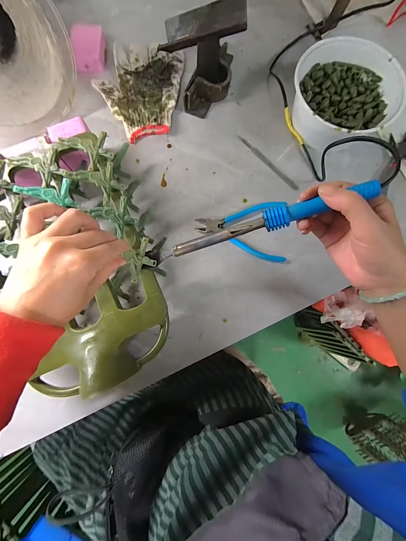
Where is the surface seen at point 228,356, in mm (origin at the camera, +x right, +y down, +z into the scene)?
(52, 175, 472)

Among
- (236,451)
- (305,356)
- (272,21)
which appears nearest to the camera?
(236,451)

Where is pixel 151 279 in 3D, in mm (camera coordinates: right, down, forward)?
(-69, 12, 314)

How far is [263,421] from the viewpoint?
0.338 metres

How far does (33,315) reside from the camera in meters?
0.199

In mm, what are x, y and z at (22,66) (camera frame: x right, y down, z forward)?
(-298, -338, 386)

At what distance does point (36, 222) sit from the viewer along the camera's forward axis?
0.731ft

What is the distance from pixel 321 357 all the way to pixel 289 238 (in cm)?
91.1

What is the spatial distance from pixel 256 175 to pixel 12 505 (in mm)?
1131

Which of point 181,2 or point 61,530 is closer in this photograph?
point 181,2

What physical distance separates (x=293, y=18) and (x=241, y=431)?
0.757 meters

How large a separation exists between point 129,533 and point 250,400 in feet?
0.831

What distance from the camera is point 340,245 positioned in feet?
0.893

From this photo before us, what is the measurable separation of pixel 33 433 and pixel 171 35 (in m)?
0.636

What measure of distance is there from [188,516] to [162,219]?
39.5cm

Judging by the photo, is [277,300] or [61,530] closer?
[277,300]

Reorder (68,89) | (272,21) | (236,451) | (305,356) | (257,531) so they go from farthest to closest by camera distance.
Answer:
(305,356)
(272,21)
(68,89)
(236,451)
(257,531)

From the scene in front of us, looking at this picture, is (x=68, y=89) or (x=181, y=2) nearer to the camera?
(x=68, y=89)

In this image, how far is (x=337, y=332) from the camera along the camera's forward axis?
75.7 cm

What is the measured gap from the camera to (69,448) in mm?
501

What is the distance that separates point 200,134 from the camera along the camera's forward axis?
0.414 metres

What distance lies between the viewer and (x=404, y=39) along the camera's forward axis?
436 mm

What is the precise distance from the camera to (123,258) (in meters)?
0.290
